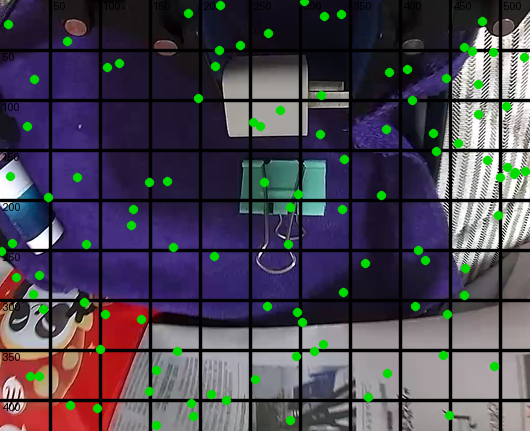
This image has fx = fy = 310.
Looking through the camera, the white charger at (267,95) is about 4 inches away.
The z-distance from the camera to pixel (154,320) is 9 inches.
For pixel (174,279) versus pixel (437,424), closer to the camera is pixel (437,424).
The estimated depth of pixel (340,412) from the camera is 5 inches.
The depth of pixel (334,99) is 4 inches.
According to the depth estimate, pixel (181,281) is 8 inches from the camera.
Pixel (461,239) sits 7 inches from the camera.
